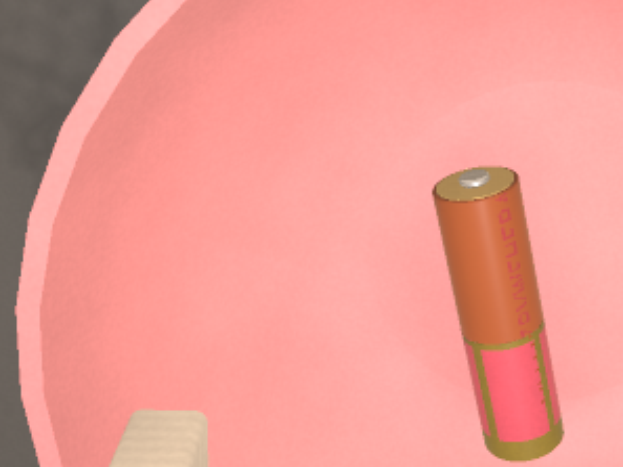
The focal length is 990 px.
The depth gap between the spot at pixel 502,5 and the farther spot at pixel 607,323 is 0.027 meters.
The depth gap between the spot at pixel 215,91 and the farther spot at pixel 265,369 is 0.033 meters.
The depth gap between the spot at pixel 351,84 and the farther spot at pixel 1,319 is 0.033 meters.
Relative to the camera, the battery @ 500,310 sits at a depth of 0.160 meters.
